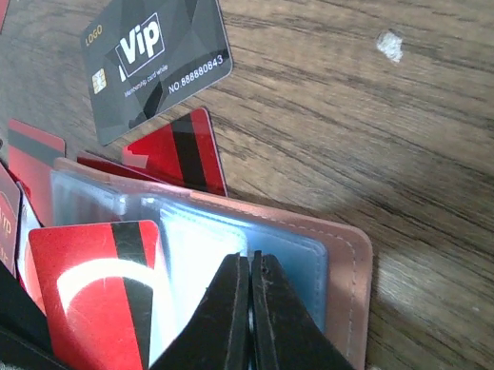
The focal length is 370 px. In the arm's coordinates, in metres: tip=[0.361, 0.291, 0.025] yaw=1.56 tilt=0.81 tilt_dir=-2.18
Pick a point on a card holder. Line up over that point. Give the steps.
Card holder: at (345, 262)
Going straight down, the gripper lands at: (274, 266)
Offset right in the image: about 0.021 m
Offset up in the image: about 0.005 m
Image right, in the arm's axes = (cos(yaw), sin(yaw)) = (cos(1.56), sin(1.56)) = (0.011, 1.000)
Image up, in the arm's axes = (-sin(yaw), cos(yaw)) = (-1.000, 0.011)
Move = offset right * image right + offset up * image up = 0.021 * (0.011, 1.000) + 0.005 * (-1.000, 0.011) = (-0.005, 0.021) m
Target = tip + move = (0.361, 0.291) + (-0.005, 0.021) = (0.356, 0.312) m
Length of the move = sqrt((-0.005)^2 + 0.021^2) = 0.022 m
Lined up already (within 0.02 m)? 0.022 >= 0.02, so no
